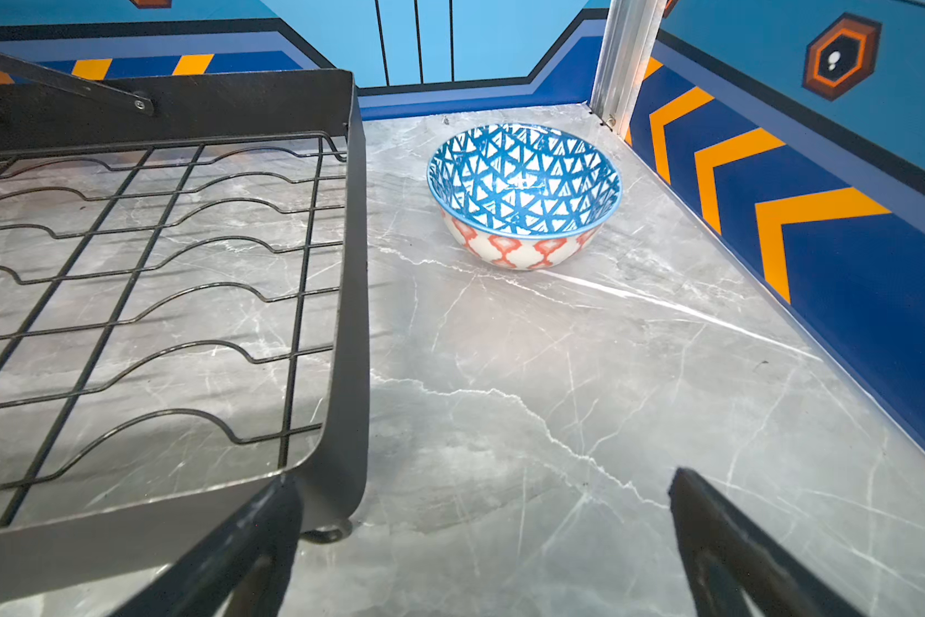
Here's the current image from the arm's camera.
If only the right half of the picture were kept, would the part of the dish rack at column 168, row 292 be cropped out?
yes
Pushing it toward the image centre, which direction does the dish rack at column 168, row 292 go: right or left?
right
